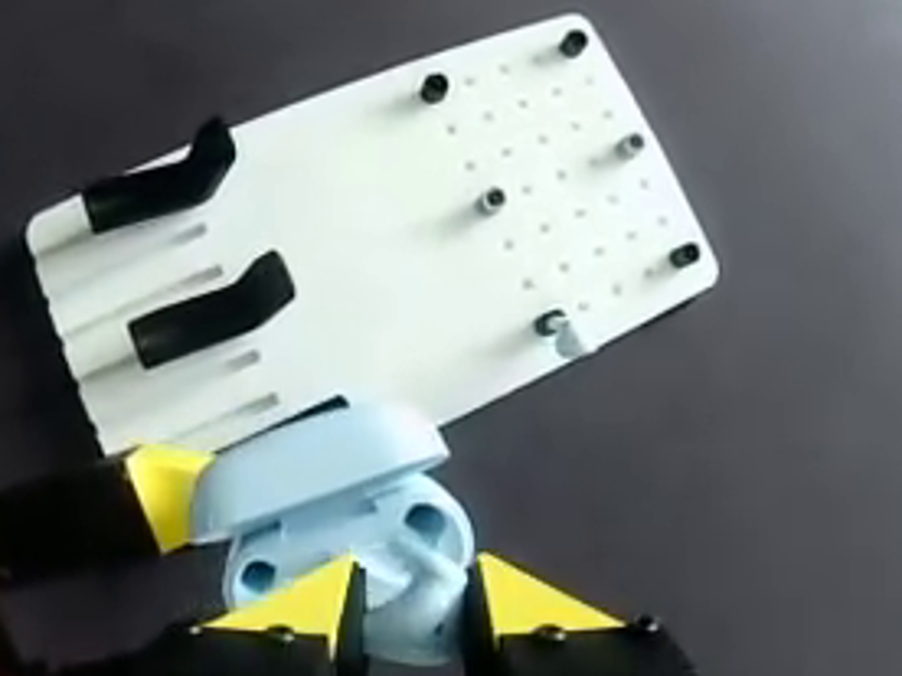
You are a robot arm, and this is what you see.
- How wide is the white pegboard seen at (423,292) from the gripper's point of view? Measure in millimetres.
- Approximately 153 mm.
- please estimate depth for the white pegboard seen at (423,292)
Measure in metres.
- That's 0.301 m.
